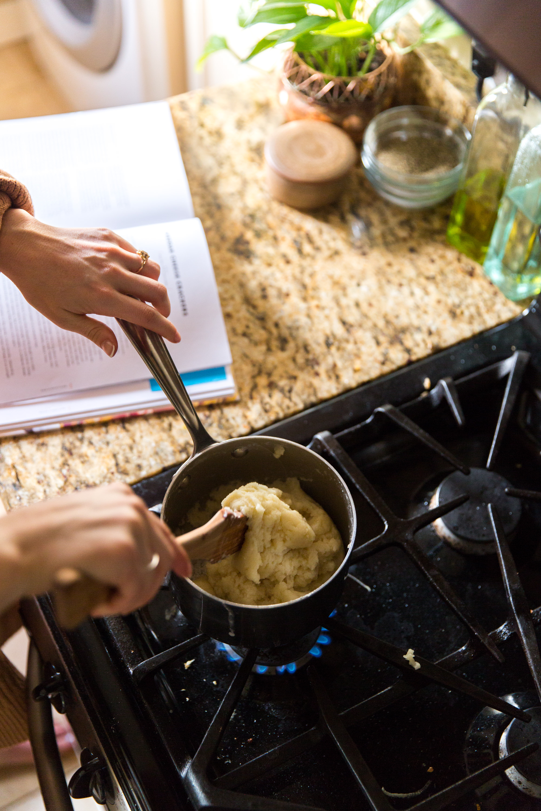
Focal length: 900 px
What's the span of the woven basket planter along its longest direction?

14.3 cm

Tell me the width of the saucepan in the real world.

15.2 cm

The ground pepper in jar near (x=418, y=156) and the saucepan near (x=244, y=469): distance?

51.0 cm

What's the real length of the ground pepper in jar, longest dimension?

10.4 cm

